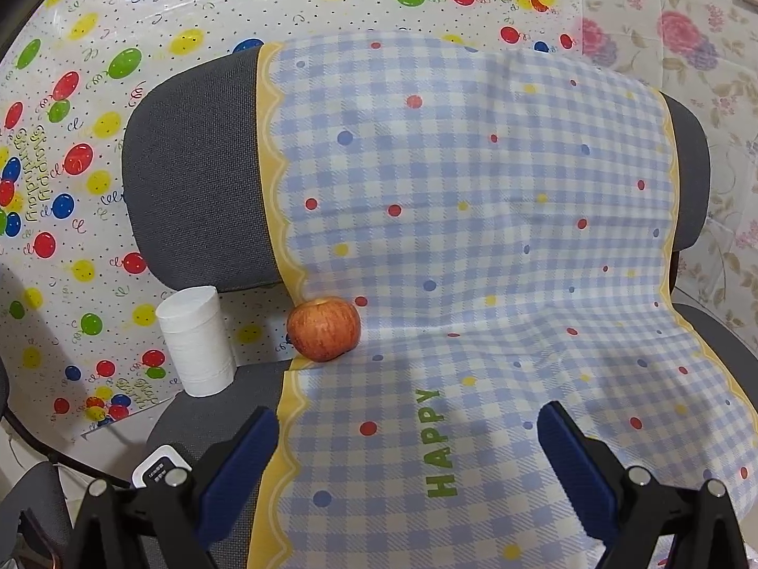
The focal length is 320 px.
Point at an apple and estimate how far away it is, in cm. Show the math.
Position in the image: (324, 329)
Endpoints: (288, 338), (361, 320)
Size in pixels = √((361 − 288)² + (338 − 320)²) = 75 px
Actual size ≈ 8.2 cm
Depth = focal length × actual size ÷ size in pixels = 320 × 8.2 ÷ 75 = 35.0 cm
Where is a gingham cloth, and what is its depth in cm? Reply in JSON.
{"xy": [460, 203], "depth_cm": 31.8}
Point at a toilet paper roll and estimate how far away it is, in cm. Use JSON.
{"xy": [197, 340], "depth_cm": 27.6}
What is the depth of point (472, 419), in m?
0.273
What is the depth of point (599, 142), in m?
0.315
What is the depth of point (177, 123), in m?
0.230
